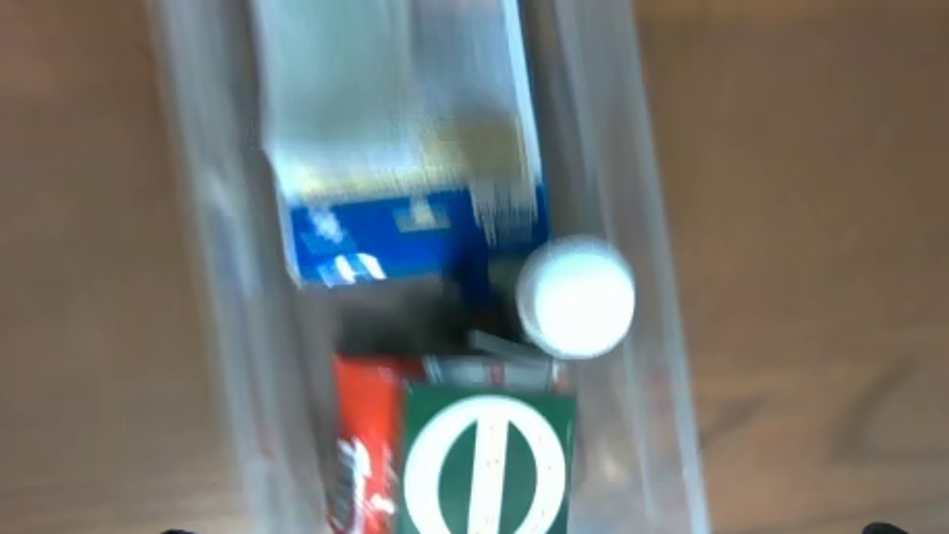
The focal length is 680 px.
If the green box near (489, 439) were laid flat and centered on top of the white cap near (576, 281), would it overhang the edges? Yes
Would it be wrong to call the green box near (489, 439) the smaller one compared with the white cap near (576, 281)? Yes
